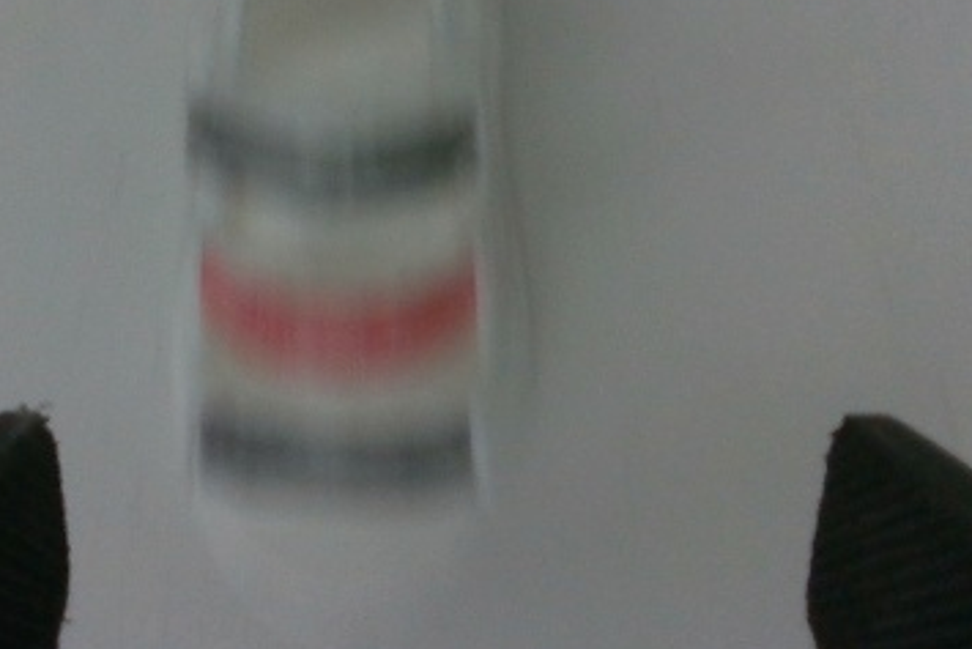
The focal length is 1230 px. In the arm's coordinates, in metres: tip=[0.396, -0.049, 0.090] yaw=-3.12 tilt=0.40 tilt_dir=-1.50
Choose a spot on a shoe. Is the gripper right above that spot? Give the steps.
Shoe: at (351, 373)
Where the gripper would land: (416, 441)
Offset right in the picture: about -0.009 m
Offset up in the picture: about 0.010 m
Picture right, in the arm's axes = (cos(yaw), sin(yaw)) = (cos(-3.12), sin(-3.12)) = (-1.000, -0.022)
Picture up, in the arm's axes = (-sin(yaw), cos(yaw)) = (0.022, -1.000)
Move = offset right * picture right + offset up * picture up = -0.009 * (-1.000, -0.022) + 0.010 * (0.022, -1.000) = (0.009, -0.010) m
Goal = tip + move = (0.396, -0.049) + (0.009, -0.010) = (0.405, -0.059) m
Length of the move = sqrt(0.009^2 + (-0.010)^2) = 0.013 m
Lined up (within 0.02 m)? 0.013 < 0.02, so yes
